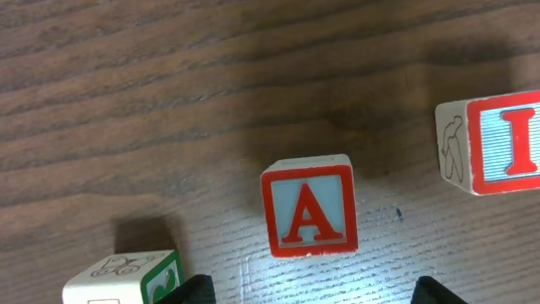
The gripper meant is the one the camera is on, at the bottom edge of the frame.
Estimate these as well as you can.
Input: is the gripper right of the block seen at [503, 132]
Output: No
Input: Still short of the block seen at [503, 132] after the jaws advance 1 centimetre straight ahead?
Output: Yes
